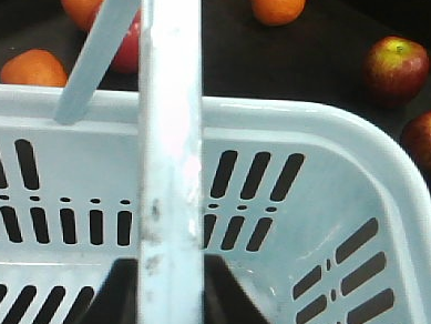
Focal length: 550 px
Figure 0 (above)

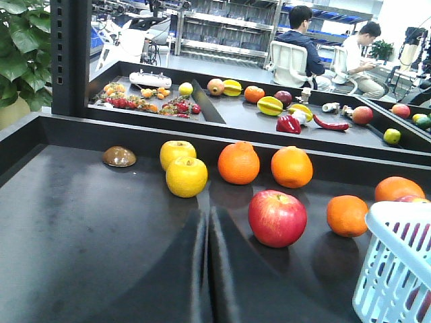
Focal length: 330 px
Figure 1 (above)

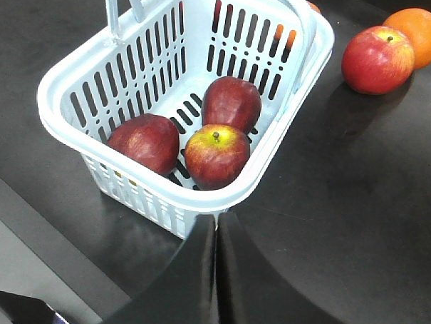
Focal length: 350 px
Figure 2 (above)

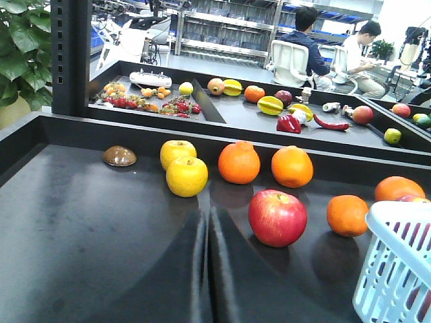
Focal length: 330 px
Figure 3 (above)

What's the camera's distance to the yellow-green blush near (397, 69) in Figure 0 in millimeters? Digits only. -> 648
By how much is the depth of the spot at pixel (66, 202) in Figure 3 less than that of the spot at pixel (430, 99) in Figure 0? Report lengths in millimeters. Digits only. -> 134
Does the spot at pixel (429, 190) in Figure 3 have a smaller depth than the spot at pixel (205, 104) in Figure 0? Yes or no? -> no
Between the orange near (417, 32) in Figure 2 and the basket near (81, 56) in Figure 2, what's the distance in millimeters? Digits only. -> 482
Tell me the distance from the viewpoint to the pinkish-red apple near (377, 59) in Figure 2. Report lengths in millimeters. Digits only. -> 490
